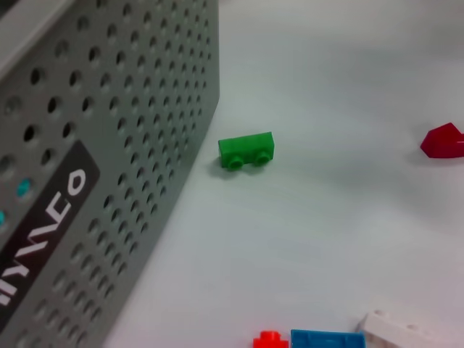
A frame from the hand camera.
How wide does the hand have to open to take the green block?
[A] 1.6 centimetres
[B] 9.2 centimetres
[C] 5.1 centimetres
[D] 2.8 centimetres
[A] 1.6 centimetres
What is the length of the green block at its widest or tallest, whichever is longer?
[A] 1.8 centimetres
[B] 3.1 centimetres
[B] 3.1 centimetres
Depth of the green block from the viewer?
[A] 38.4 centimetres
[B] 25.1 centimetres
[B] 25.1 centimetres
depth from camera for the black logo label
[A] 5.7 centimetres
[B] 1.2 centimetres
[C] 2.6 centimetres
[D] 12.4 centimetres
[D] 12.4 centimetres
